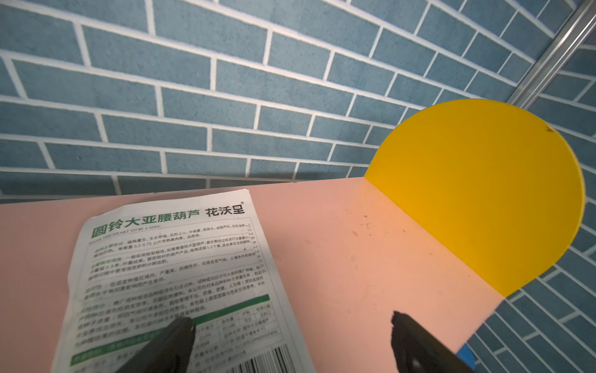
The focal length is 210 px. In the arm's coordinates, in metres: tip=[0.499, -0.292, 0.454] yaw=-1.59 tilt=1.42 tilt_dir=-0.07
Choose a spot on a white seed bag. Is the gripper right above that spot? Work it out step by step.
White seed bag: at (173, 271)
Where the gripper would land: (272, 352)
Gap right in the image ≈ -0.068 m
Gap up in the image ≈ 0.036 m
Image right, in the arm's axes = (cos(yaw), sin(yaw)) = (cos(-1.59), sin(-1.59)) = (-0.019, -1.000)
Image up, in the arm's axes = (-sin(yaw), cos(yaw)) = (1.000, -0.019)
Move = gap right × image right + gap up × image up = -0.068 × (-0.019, -1.000) + 0.036 × (1.000, -0.019) = (0.037, 0.067) m
New position = tip + move = (0.499, -0.292) + (0.037, 0.067) = (0.536, -0.225) m
Length of the move = √(0.037² + 0.067²) = 0.077 m
Lined up (within 0.02 m)? 0.077 ≥ 0.02, so no
